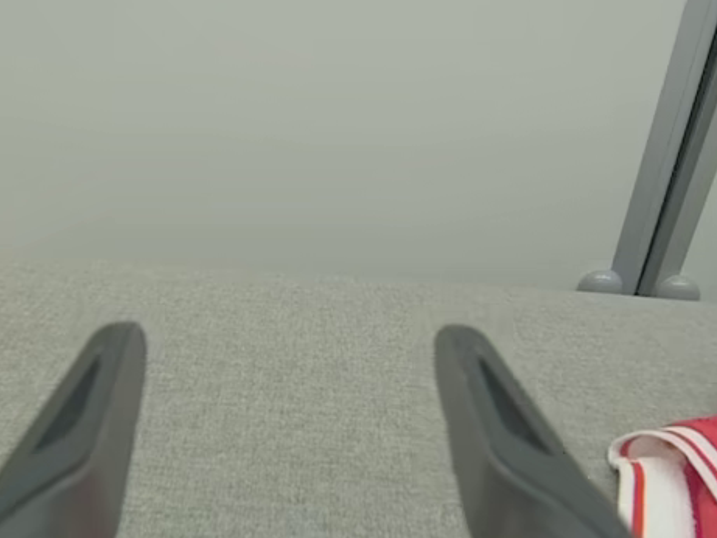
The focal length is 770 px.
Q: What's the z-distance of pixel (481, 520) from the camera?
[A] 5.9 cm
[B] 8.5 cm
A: [B] 8.5 cm
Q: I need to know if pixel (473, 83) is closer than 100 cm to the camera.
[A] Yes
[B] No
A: [A] Yes
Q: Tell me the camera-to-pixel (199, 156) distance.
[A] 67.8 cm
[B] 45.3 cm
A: [A] 67.8 cm
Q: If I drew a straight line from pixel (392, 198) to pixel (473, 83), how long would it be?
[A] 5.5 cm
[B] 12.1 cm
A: [B] 12.1 cm
